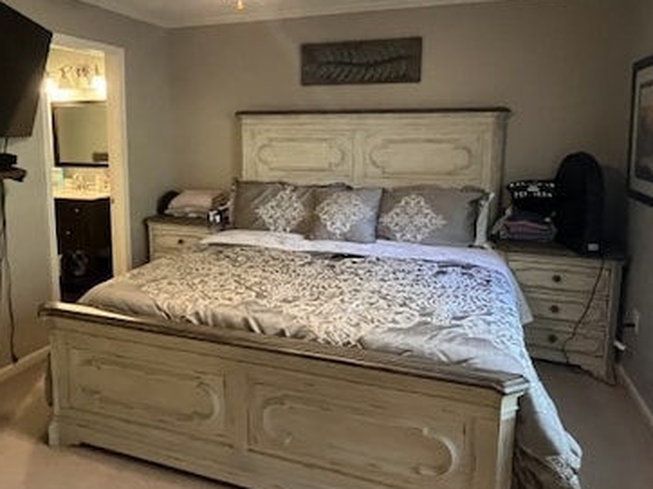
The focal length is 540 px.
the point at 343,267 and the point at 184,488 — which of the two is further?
the point at 343,267

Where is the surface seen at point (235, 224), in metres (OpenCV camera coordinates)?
(-0.66, -0.15, 3.82)

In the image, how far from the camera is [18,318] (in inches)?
123

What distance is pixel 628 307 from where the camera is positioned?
3271 mm

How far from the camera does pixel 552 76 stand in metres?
3.66

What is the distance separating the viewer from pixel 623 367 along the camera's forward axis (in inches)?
131

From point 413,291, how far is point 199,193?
7.61ft

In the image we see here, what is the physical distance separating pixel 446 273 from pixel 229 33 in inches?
104

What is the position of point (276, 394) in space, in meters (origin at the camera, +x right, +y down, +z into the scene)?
(-0.20, 0.56, 2.12)

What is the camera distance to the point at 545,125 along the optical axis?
12.2 ft

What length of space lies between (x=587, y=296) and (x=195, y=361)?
229cm

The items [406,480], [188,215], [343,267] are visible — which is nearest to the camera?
[406,480]

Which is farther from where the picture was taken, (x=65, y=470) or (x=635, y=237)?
(x=635, y=237)

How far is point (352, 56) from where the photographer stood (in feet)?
12.9

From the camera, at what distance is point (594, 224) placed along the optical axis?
323cm

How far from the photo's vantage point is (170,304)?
2.30 meters

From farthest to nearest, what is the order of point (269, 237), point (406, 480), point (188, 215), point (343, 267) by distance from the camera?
point (188, 215) > point (269, 237) > point (343, 267) > point (406, 480)

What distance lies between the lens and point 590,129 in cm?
366

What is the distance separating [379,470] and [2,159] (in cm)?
234

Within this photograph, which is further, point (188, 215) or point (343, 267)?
point (188, 215)

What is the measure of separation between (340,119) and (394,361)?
2423mm

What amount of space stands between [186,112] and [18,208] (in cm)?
176

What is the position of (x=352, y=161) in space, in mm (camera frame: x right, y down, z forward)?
(181, -625, 4021)
